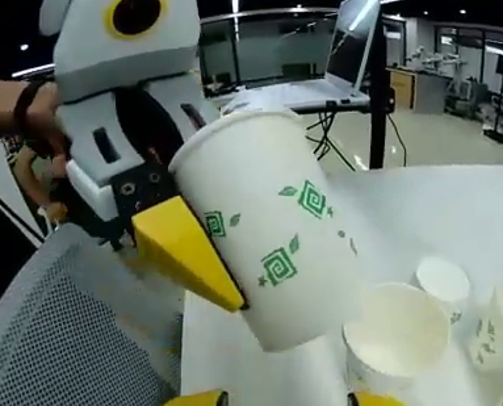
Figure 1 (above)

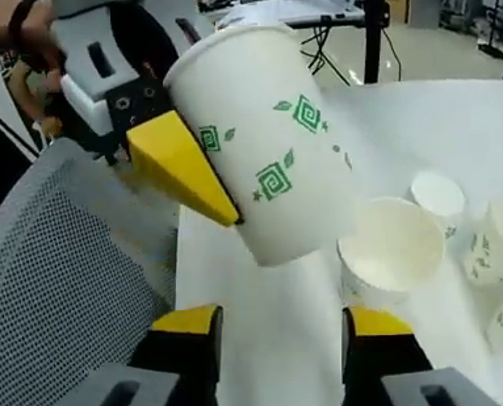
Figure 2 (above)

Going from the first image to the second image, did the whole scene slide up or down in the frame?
up
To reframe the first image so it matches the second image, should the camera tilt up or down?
down
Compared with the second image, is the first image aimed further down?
no
